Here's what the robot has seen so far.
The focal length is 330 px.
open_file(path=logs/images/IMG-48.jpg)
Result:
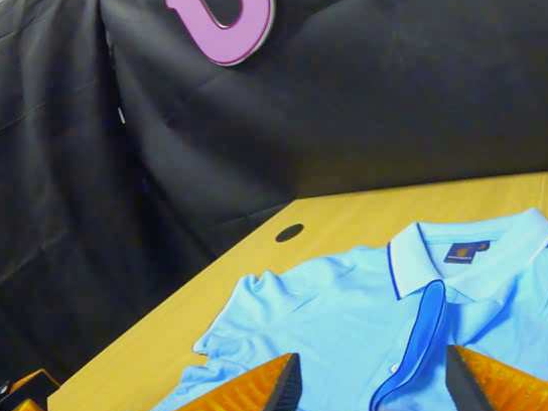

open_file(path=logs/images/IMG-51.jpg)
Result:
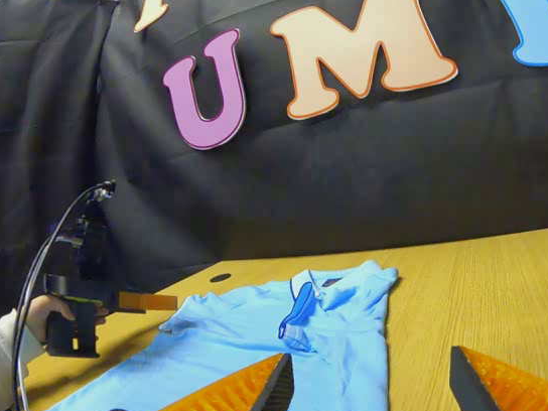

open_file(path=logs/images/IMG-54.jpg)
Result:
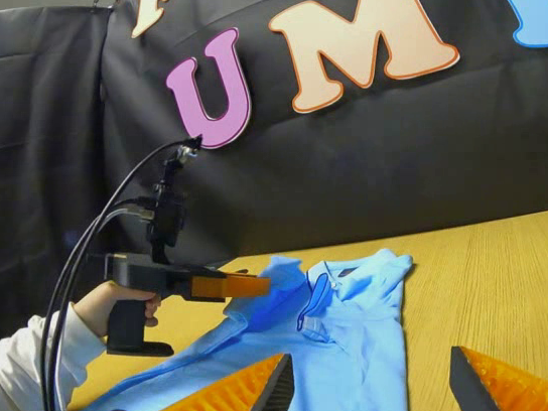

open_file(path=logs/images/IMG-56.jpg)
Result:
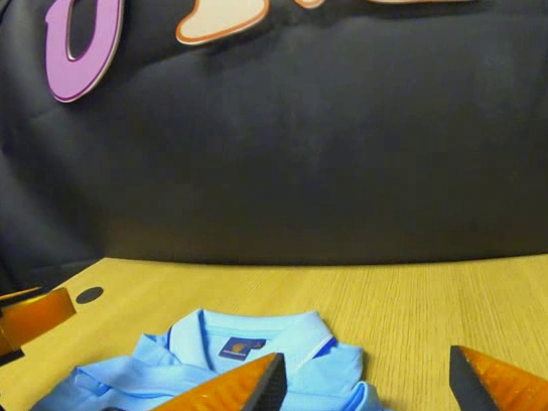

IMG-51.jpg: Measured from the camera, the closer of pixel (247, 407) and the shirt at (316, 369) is pixel (247, 407).
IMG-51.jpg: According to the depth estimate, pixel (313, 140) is 66.4 centimeters from the camera.
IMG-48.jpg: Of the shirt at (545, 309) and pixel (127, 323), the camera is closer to the shirt at (545, 309).
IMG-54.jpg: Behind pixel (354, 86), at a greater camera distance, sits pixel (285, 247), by 19.4 centimeters.
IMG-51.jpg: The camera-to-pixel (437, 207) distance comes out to 56.0 centimeters.
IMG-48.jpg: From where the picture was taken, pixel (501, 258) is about 21.0 centimeters away.
